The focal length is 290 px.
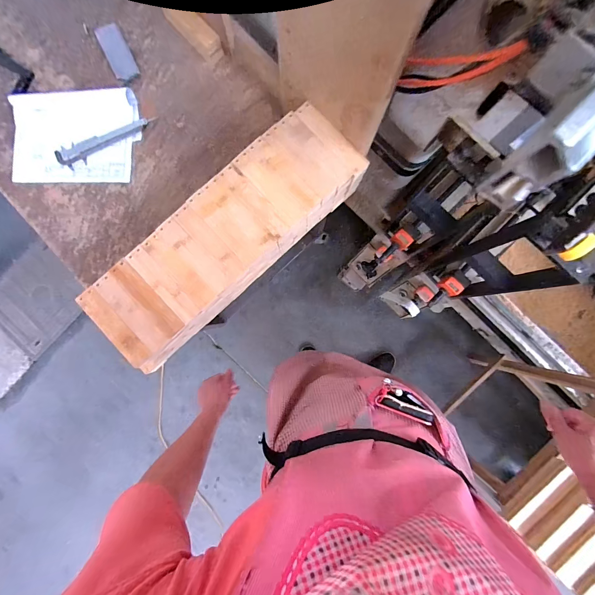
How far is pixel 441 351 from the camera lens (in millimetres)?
1321

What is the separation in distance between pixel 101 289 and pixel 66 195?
15.45 inches

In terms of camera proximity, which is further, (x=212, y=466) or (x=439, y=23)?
(x=212, y=466)

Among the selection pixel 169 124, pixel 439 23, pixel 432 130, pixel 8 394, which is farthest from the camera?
pixel 8 394

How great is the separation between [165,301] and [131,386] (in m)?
1.073

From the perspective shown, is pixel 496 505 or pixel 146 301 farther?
pixel 496 505

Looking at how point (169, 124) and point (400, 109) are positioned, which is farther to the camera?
point (169, 124)

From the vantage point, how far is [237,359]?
142.2 cm

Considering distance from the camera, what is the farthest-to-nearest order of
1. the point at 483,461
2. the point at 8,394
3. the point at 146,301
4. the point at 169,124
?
the point at 8,394
the point at 483,461
the point at 169,124
the point at 146,301

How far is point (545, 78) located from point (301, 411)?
1.654 feet

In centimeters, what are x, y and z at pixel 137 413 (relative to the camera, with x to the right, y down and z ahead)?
(-76.4, 55.4, 139.7)

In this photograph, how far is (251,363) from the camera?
56.11 inches

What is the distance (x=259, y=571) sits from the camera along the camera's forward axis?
18.3 centimetres

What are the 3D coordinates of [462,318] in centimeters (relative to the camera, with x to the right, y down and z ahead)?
(72.9, 9.2, 129.3)

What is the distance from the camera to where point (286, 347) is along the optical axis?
140.6 cm

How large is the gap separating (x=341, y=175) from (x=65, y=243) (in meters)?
0.728

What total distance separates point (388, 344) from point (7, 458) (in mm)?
1855

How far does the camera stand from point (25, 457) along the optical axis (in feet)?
4.506

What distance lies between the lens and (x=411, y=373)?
4.354 ft

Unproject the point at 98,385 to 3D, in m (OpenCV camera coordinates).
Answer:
(-0.975, 0.433, 1.439)

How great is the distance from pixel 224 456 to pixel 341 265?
1.028 metres

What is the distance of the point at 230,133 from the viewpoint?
0.781m

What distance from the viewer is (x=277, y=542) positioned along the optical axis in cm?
20.2
